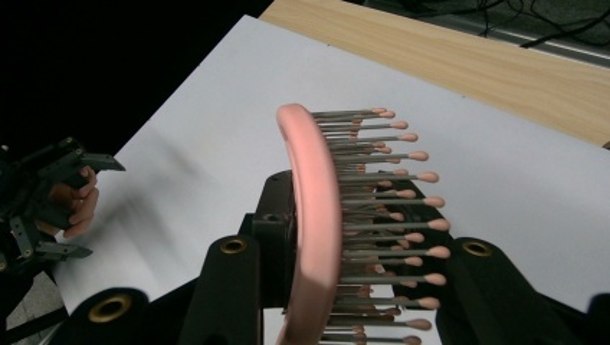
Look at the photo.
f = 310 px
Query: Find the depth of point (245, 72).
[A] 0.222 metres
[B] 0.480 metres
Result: [B] 0.480 metres
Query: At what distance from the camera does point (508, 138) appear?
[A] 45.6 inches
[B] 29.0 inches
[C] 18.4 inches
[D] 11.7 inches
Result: [D] 11.7 inches
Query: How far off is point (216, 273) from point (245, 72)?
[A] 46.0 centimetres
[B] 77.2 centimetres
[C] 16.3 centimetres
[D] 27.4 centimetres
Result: [A] 46.0 centimetres
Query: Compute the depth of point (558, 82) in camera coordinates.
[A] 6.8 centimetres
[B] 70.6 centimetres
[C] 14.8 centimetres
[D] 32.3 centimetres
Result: [D] 32.3 centimetres
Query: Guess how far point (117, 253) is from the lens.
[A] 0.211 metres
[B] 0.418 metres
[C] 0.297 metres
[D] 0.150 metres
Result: [B] 0.418 metres
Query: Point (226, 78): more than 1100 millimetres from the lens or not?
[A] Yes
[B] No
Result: [B] No
